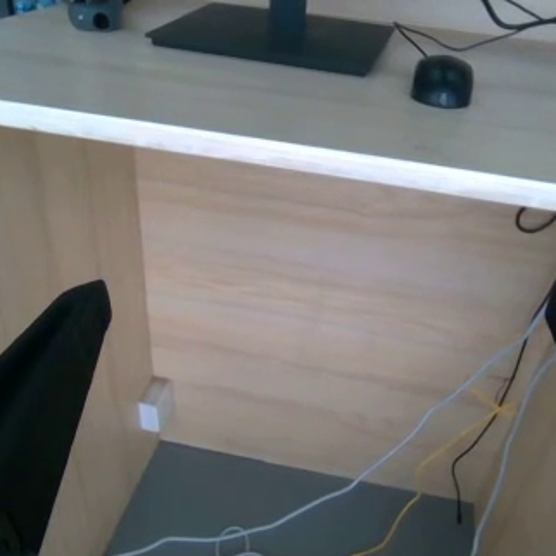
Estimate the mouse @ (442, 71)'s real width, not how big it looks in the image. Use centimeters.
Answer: 5 cm
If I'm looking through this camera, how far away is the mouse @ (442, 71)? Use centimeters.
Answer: 46 cm
